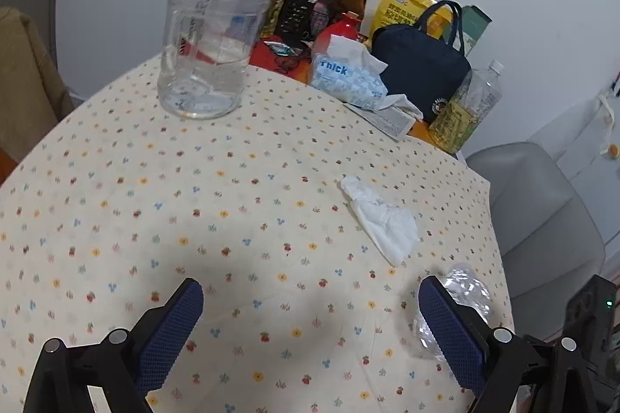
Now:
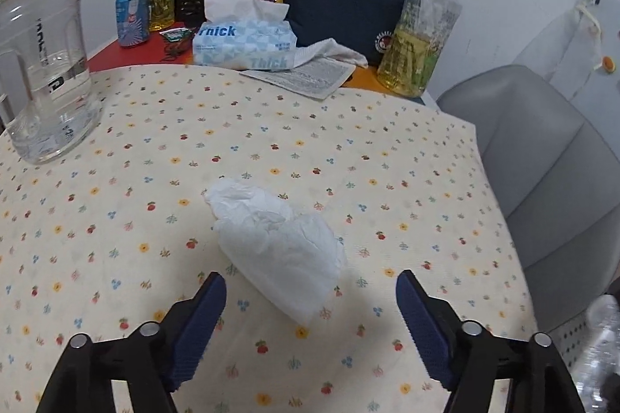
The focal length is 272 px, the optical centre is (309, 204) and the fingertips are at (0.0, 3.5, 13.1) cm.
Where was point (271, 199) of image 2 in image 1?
[377, 196]
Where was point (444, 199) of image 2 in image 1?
[464, 225]
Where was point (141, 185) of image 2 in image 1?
[293, 163]
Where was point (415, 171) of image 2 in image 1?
[449, 203]
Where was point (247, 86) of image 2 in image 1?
[349, 116]
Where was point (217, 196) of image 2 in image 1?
[349, 185]
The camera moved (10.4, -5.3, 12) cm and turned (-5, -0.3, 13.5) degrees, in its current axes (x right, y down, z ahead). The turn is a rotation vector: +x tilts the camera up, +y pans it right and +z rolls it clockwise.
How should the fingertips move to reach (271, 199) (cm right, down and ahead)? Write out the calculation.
Match in image 1: (377, 196)
Lens distortion: small
Corrected for the turn = (377, 196) rotated by (5, 0.3, -13.5) degrees = (373, 156)
Shift in x = 373 - 271 = 102 px
Pixels from centre = 373 - 309 = 64 px
Depth = (focal length · move right - pixels from centre · move ahead) / shift = (272 · 10.4 - 64 · 12) / 102 = (2828.8 - 768) / 102 = 2060.8 / 102 = 20.2 cm
Right of the camera = (x - centre x) · depth / focal length = (271 - 309) · 20.2 / 272 = -2.8 cm
Down from the camera = (y - centre y) · depth / focal length = (199 - 204) · 20.2 / 272 = -0.4 cm
From the fingertips = (right, down, depth) - fingertips = (-2.8, -0.4, 20.2) - (0.0, 3.5, 13.1) = (-2.8, -3.9, 7.1) cm
Between the fingers? no
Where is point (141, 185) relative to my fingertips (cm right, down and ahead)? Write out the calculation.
Match in image 1: (293, 163)
Lens distortion: too large to triangulate
Estimated depth ≈ 19.0 cm
Right of the camera ≈ -13.6 cm
Down from the camera ≈ -1.5 cm
From the fingertips = (right, down, depth) - fingertips = (-13.6, -1.5, 19.0) - (0.0, 3.5, 13.1) = (-13.6, -5.0, 5.9) cm
Between the fingers? no
